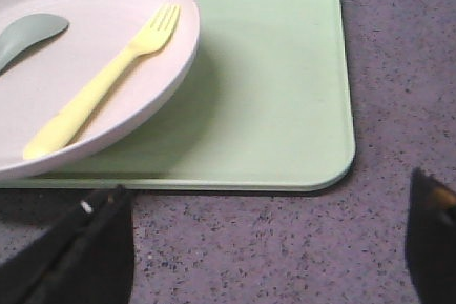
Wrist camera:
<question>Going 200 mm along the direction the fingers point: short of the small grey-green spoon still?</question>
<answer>Yes</answer>
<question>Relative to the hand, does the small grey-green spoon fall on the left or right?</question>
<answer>Left, no doubt.</answer>
